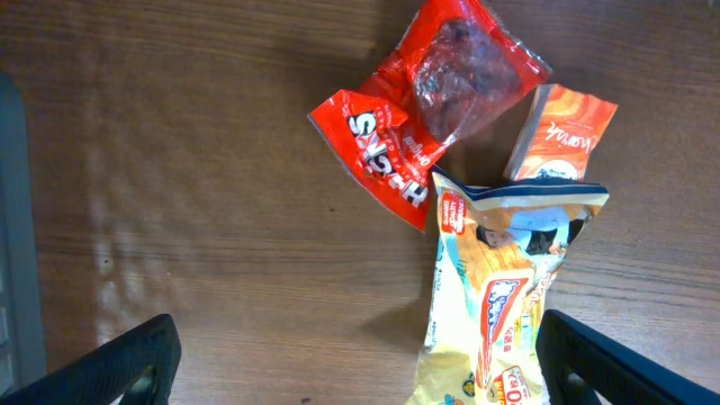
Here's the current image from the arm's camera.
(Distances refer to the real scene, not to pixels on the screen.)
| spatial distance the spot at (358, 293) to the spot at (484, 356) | 109mm |
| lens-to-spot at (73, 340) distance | 310mm |
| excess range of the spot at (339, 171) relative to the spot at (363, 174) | 45mm |
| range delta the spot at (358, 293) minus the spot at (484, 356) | 53mm |
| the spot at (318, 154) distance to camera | 287mm |
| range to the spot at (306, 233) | 299mm |
